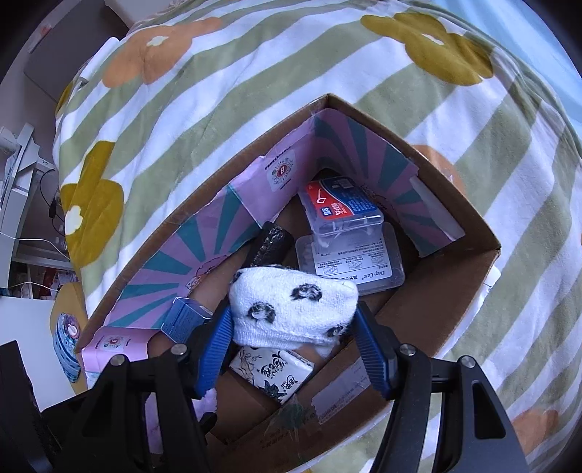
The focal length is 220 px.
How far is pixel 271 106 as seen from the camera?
232mm

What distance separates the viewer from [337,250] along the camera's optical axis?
174mm

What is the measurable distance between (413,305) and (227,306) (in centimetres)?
12.8

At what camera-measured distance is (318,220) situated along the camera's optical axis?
0.157 metres

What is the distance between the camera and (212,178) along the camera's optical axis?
0.123 meters

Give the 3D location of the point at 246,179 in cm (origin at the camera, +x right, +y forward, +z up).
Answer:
(-2.9, 13.9, 4.5)

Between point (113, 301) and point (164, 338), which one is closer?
point (113, 301)

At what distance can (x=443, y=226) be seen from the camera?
0.421 feet

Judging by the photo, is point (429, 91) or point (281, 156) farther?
point (429, 91)

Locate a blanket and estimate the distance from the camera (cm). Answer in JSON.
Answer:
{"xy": [226, 109], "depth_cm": 23.9}

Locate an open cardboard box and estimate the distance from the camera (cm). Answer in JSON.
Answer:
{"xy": [469, 251], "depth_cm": 12.2}

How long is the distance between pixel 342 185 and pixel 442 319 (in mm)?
131

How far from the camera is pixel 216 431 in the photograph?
175mm

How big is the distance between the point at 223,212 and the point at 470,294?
0.561 feet

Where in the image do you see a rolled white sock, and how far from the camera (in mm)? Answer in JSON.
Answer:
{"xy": [291, 309], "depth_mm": 103}

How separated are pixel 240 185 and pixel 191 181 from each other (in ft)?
0.425

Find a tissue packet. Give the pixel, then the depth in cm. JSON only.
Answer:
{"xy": [273, 371], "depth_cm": 17.1}

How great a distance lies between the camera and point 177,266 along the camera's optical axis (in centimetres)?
15.9

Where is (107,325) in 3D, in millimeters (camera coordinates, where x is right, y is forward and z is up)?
(-145, 123, -61)

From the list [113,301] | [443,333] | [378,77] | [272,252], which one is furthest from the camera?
[378,77]

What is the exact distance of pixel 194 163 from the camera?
0.234 meters
